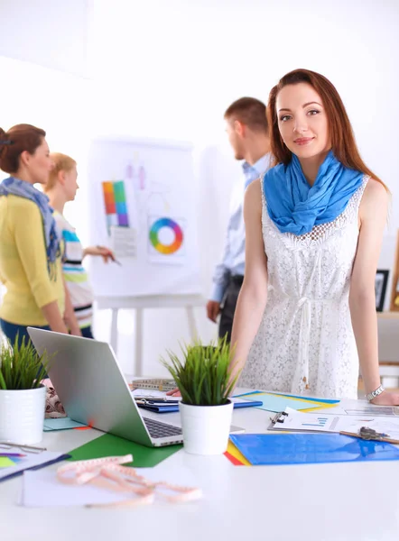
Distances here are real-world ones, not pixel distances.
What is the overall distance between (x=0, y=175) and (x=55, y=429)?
2.76 metres

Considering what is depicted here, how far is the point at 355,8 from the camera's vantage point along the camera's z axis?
475 cm

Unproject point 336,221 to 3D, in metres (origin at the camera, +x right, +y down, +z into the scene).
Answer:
(0.38, -0.14, 1.77)

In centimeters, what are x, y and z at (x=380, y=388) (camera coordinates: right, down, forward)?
(42, 27, 148)

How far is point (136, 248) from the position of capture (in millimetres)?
4297

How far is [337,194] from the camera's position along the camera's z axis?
1774mm

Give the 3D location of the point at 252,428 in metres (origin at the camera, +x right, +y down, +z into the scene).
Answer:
(0.10, 0.29, 1.20)

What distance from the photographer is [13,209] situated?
2.53m

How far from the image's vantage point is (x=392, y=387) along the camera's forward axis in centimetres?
480

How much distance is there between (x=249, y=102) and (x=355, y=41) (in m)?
1.60

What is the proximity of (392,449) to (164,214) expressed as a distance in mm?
3440

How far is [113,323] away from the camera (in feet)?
13.7

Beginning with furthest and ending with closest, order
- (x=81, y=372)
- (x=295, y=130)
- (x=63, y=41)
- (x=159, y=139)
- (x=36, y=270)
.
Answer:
(x=159, y=139)
(x=63, y=41)
(x=36, y=270)
(x=295, y=130)
(x=81, y=372)

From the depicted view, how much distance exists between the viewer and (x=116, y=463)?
0.94 m

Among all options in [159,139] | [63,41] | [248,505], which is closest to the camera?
[248,505]

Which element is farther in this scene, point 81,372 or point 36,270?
point 36,270

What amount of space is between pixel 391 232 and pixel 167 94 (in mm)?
2011

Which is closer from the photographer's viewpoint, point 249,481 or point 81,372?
point 249,481

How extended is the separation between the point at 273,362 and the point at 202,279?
3185 millimetres

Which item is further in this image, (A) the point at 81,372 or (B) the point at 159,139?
(B) the point at 159,139

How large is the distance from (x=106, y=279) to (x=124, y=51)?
1.79 m

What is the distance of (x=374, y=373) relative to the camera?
5.07ft

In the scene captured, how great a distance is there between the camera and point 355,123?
478 cm
